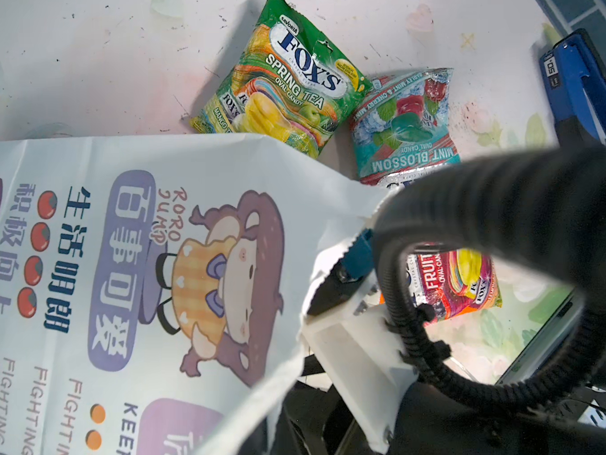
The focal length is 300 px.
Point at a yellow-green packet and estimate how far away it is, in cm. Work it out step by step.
Location: (279, 82)
Edges: (238, 61), (339, 124)
Size in pixels = sqrt((339 - 238)**2 + (124 - 61)**2) = 119 px
True size ~ 11.5 cm
Depth = focal length * true size / size in pixels = 300 * 11.5 / 119 = 29.0 cm
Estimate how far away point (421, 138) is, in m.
0.31
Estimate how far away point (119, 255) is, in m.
0.14
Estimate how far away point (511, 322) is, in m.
0.38
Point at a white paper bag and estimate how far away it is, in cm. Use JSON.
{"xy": [107, 273], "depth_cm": 14.1}
